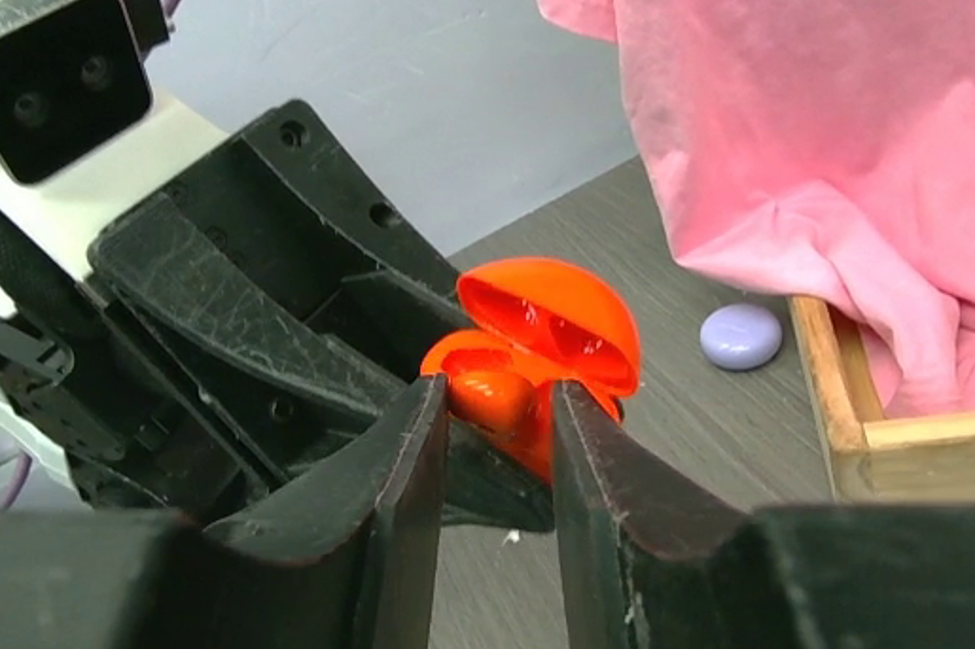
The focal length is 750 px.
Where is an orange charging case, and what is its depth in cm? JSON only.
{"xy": [553, 324], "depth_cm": 15.8}
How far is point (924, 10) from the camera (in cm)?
36.5
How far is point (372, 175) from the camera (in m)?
0.682
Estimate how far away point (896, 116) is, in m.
0.413
